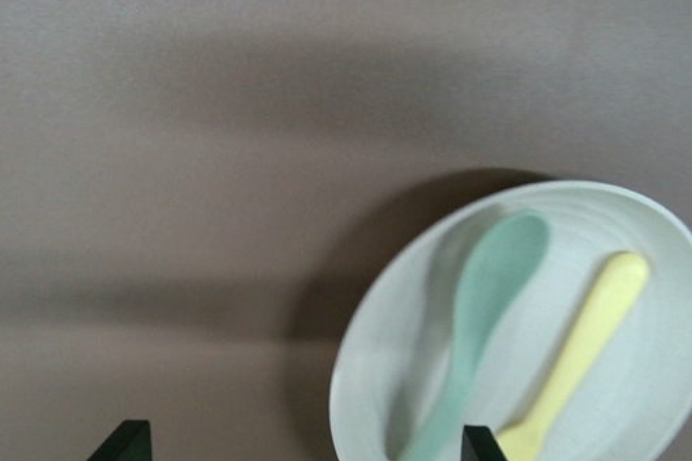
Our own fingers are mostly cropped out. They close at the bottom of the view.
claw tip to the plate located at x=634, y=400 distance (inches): 8.7
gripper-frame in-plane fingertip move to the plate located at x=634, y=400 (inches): 6.9 right; 1.3 down
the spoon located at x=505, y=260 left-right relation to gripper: right
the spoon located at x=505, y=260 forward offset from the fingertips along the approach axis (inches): 3.1
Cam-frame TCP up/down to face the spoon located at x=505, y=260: up
